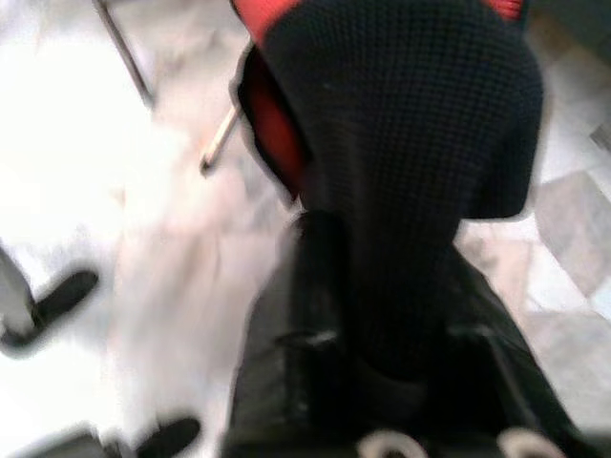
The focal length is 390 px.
[INFO] the point at column 12, row 434 distance from lens: 66.0cm.
[INFO] the point at column 562, row 239 z distance from camera: 83.2cm.
[INFO] the point at column 42, row 414 depth value: 67.4cm.
